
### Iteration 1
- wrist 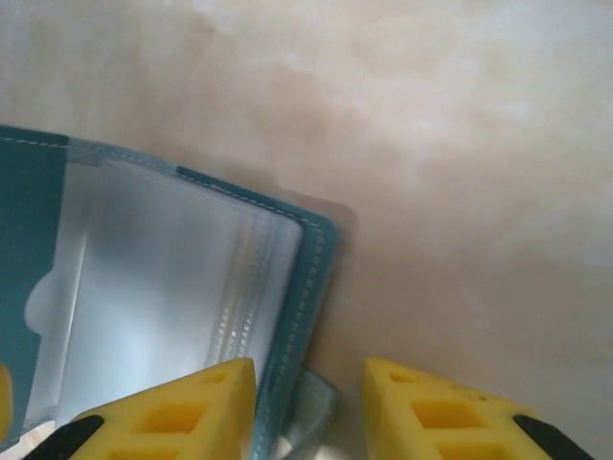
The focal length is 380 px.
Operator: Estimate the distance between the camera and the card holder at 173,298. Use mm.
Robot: Somewhere near 111 millimetres.
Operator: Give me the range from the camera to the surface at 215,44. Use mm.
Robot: That's 111 millimetres.
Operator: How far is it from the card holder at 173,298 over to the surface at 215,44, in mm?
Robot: Approximately 76 millimetres.
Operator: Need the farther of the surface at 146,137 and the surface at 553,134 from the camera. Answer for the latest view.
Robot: The surface at 146,137, by depth.
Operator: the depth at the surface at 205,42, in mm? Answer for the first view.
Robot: It's roughly 113 millimetres from the lens.

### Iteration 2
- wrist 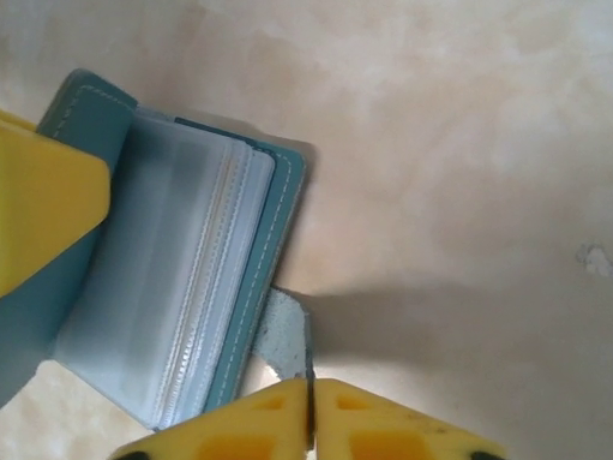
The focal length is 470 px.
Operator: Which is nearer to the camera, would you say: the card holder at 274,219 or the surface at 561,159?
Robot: That's the surface at 561,159.
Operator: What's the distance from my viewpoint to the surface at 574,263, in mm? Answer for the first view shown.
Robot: 75 millimetres.

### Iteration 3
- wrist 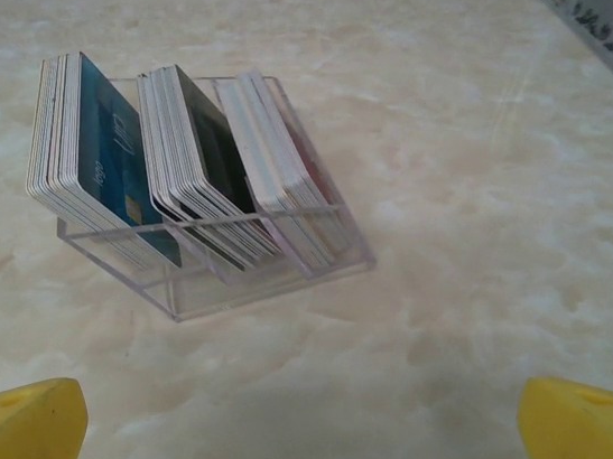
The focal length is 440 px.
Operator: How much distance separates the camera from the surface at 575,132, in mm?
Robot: It's roughly 276 millimetres from the lens.
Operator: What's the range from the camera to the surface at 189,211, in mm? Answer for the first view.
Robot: Roughly 107 millimetres.
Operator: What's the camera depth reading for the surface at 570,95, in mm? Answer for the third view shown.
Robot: 303 millimetres from the camera.
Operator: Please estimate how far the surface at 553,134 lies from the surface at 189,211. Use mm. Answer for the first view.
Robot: Approximately 90 millimetres.
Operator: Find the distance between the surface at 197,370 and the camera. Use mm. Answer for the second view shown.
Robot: 140 millimetres, roughly.
